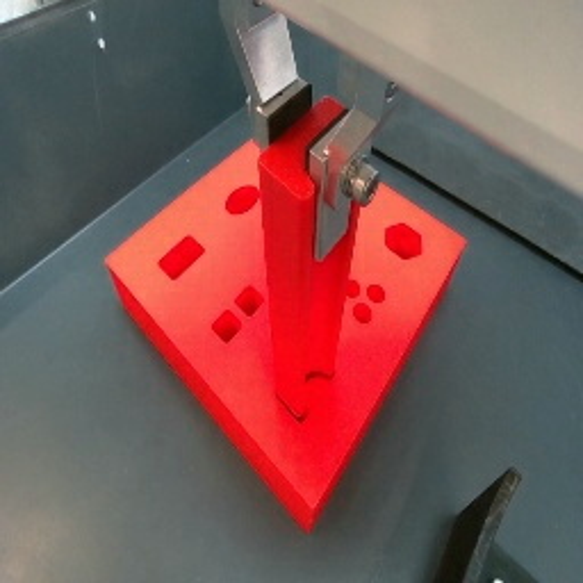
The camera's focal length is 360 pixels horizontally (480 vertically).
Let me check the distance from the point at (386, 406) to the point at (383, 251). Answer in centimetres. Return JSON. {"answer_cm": 9.9}
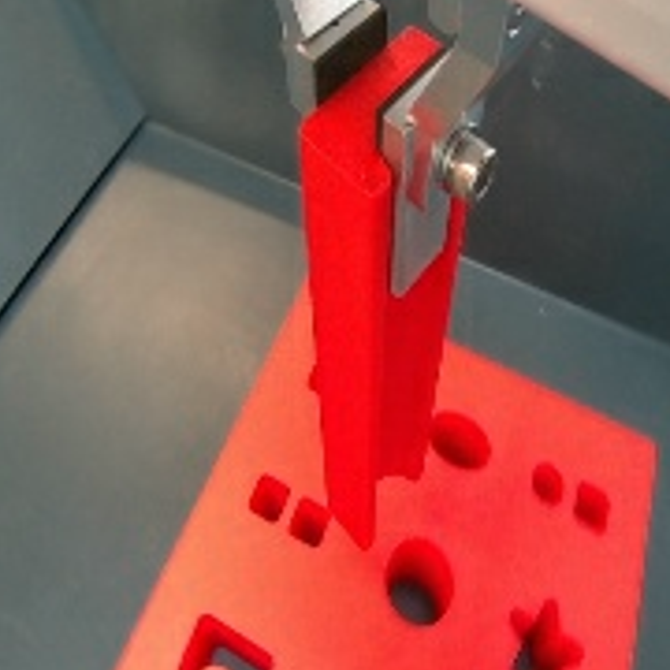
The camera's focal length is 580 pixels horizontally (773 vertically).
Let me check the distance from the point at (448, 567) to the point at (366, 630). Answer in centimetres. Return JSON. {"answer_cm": 5.1}
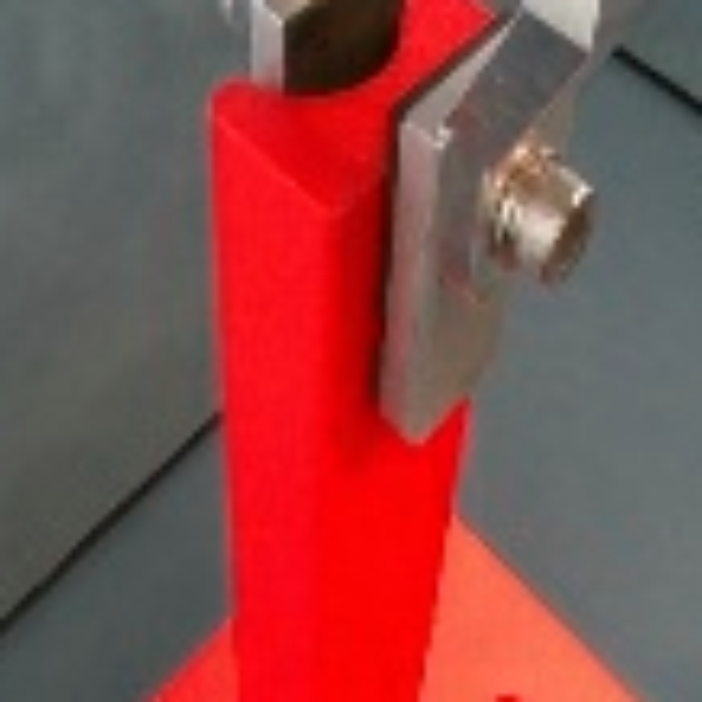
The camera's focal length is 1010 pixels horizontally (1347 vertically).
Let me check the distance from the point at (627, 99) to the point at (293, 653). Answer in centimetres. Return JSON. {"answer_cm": 51.5}
